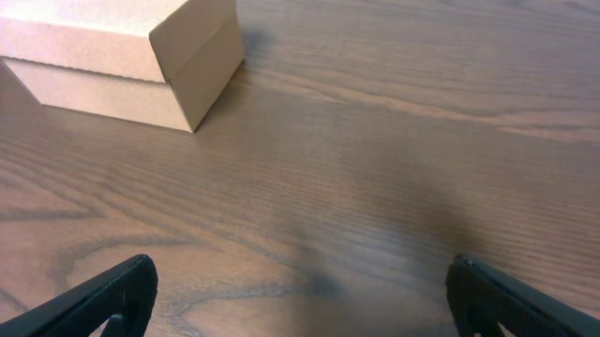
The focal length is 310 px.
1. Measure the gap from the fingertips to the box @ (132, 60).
21.9 centimetres
